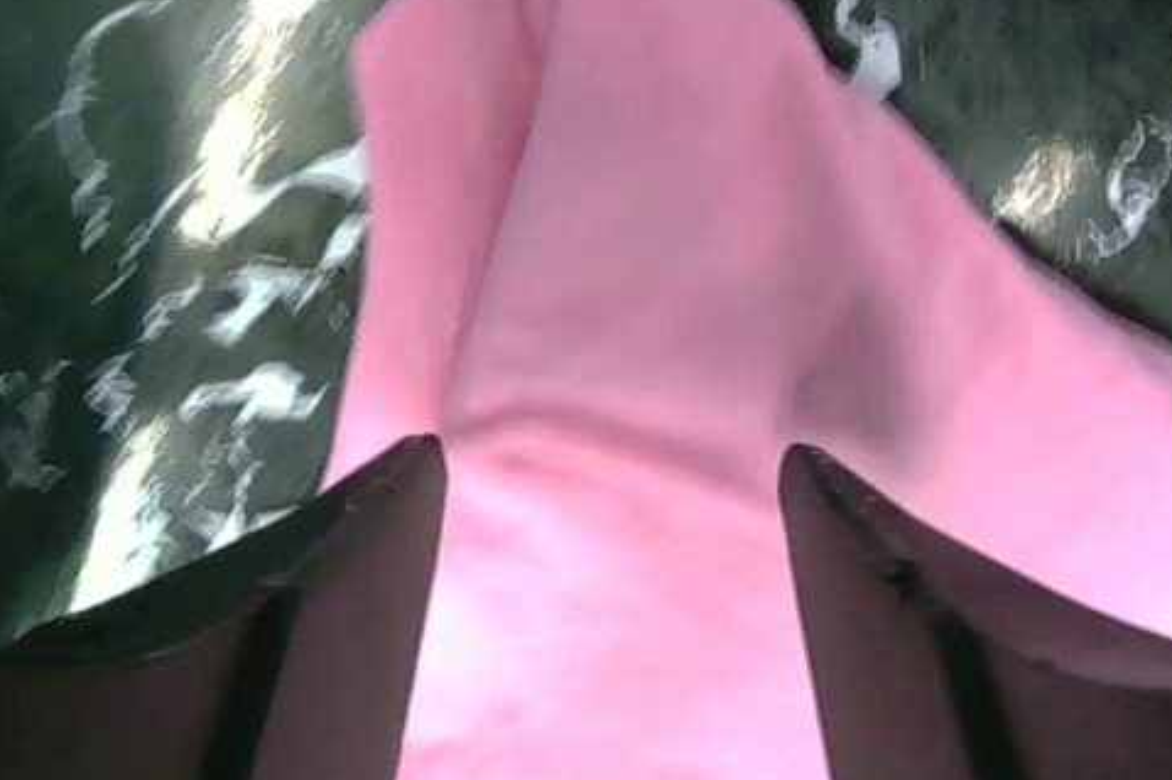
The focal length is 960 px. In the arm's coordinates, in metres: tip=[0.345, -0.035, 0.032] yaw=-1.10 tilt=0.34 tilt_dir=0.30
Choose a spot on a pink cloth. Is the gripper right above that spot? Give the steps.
Pink cloth: at (665, 261)
Going straight down, the gripper lands at: (609, 436)
Gap right in the picture ≈ 0.008 m
Gap up in the picture ≈ 0.031 m
Picture right, in the arm's axes = (cos(yaw), sin(yaw)) = (cos(-1.10), sin(-1.10)) = (0.454, -0.891)
Picture up, in the arm's axes = (-sin(yaw), cos(yaw)) = (0.891, 0.454)
Move = gap right × picture right + gap up × picture up = 0.008 × (0.454, -0.891) + 0.031 × (0.891, 0.454) = (0.031, 0.007) m
New position = tip + move = (0.345, -0.035) + (0.031, 0.007) = (0.376, -0.028) m
Distance to move = √(0.031² + 0.007²) = 0.032 m
Lined up (within 0.02 m)? 0.032 ≥ 0.02, so no
